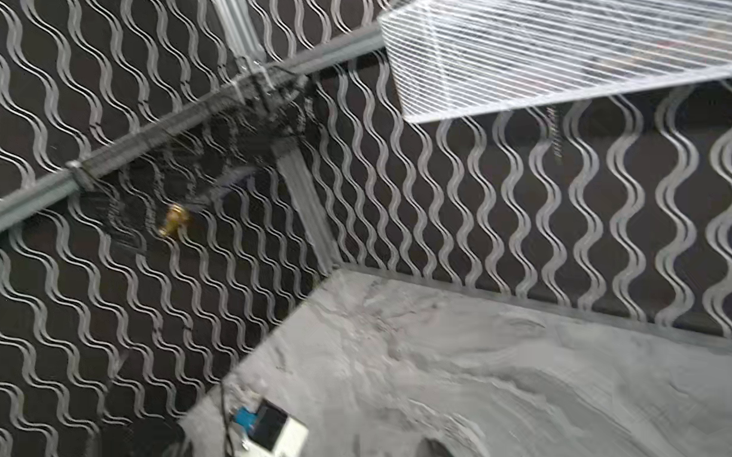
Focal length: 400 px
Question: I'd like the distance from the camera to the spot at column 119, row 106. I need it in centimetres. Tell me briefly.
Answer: Looking through the camera, the spot at column 119, row 106 is about 56.7cm away.

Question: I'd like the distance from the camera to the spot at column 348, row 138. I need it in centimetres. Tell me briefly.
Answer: Looking through the camera, the spot at column 348, row 138 is about 71.6cm away.

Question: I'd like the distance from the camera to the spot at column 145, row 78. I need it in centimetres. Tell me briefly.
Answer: Looking through the camera, the spot at column 145, row 78 is about 59.4cm away.

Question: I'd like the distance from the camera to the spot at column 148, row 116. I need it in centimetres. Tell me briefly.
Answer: Looking through the camera, the spot at column 148, row 116 is about 60.0cm away.

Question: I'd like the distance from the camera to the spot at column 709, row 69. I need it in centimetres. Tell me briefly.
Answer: Looking through the camera, the spot at column 709, row 69 is about 29.6cm away.

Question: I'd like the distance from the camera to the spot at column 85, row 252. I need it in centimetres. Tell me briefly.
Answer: Looking through the camera, the spot at column 85, row 252 is about 54.0cm away.

